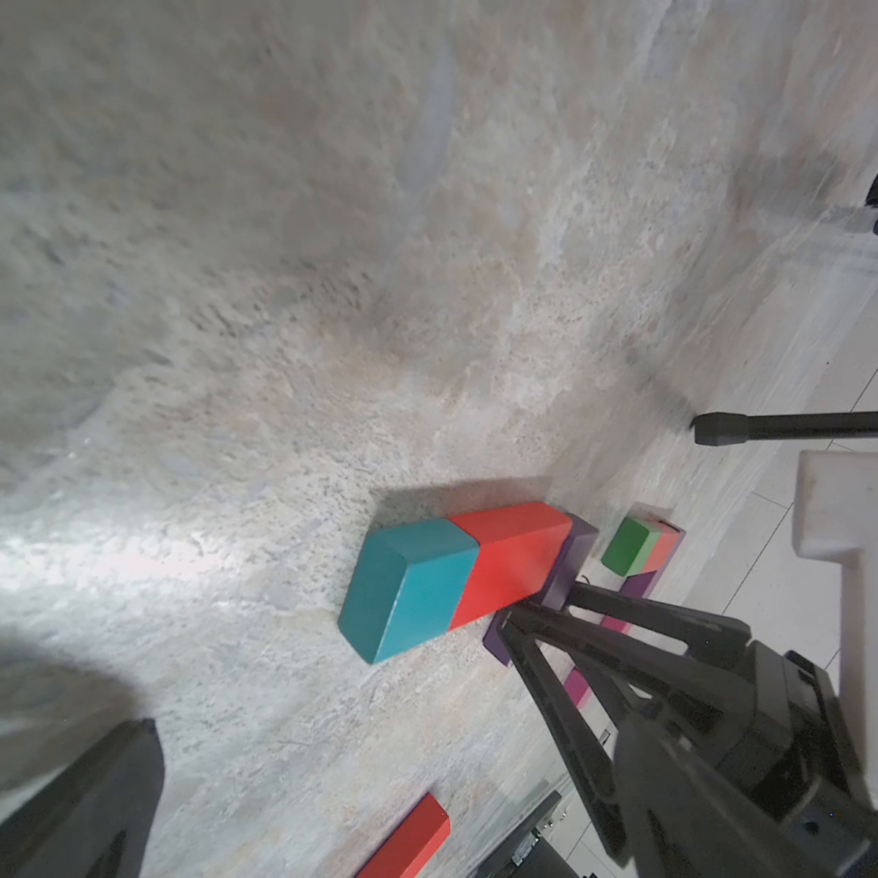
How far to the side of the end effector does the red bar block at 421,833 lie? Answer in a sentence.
I need to move sideways to line up with the red bar block at 421,833, and the move is 1.6 centimeters to the right.
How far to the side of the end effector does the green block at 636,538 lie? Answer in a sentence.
I need to move sideways to line up with the green block at 636,538, and the move is 13.7 centimeters to the right.
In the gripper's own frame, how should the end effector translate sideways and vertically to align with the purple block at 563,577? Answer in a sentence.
Aligning the claw with the purple block at 563,577 in the tool frame takes 6.8 centimeters to the right and 3.8 centimeters down.
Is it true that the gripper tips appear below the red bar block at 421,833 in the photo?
No.
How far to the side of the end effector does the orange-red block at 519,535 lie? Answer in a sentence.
I need to move sideways to line up with the orange-red block at 519,535, and the move is 3.8 centimeters to the right.
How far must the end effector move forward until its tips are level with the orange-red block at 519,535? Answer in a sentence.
The gripper's remaining advance to be level with the orange-red block at 519,535 is 5.9 centimeters.
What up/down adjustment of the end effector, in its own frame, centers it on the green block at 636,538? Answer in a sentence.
The gripper's vertical error to the green block at 636,538, expressed in its own frame, is 7.1 centimeters down.
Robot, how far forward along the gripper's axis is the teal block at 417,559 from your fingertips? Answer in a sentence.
The approach-axis offset between the TCP and the teal block at 417,559 is 3.0 centimeters.
